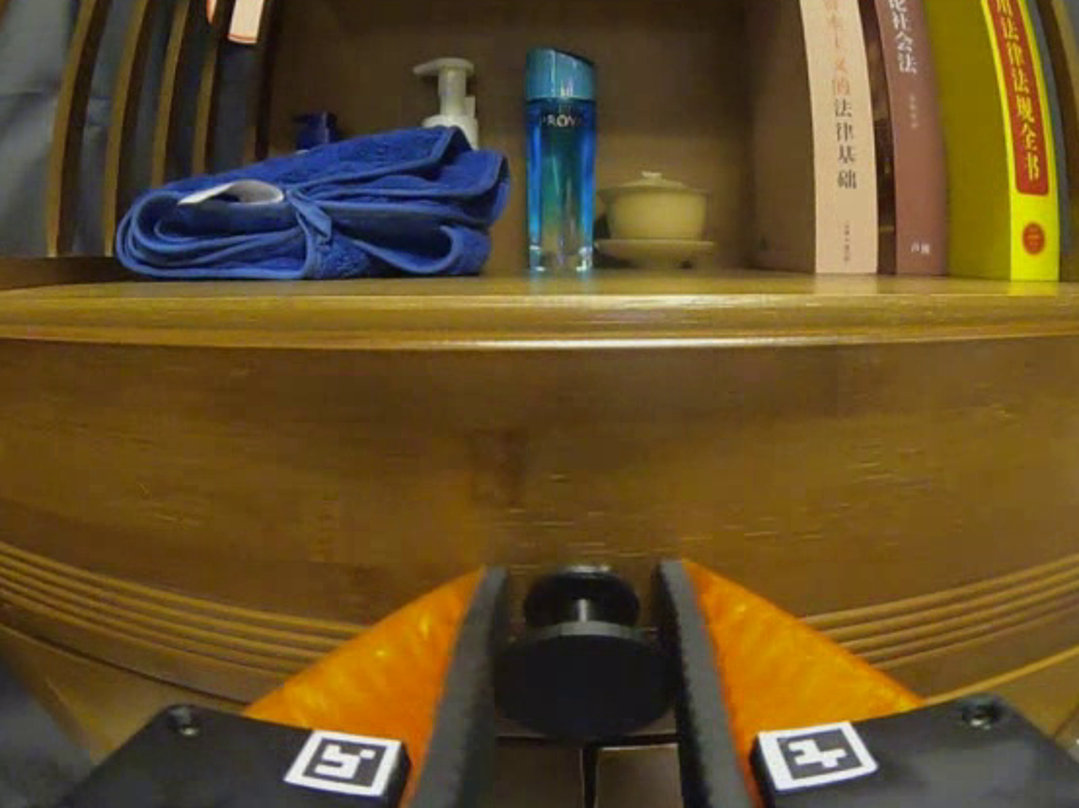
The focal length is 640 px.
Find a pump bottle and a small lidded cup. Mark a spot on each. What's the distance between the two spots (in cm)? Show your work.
Pump bottle: at (448, 94), depth: about 47.2 cm
Small lidded cup: at (655, 213), depth: about 44.0 cm
Difference across the image: about 19.8 cm
Depth difference = 47.2 - 44.0 = 3.2 cm
Total distance = sqrt(difference across the image^2 + depth difference^2) = sqrt(19.8^2 + 3.2^2) = 20.1 cm
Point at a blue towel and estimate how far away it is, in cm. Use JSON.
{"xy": [312, 213], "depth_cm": 24.9}
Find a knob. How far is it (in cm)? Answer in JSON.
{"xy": [579, 659], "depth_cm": 10.7}
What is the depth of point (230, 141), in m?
0.44
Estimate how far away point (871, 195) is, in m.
0.34
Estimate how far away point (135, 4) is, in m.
0.28
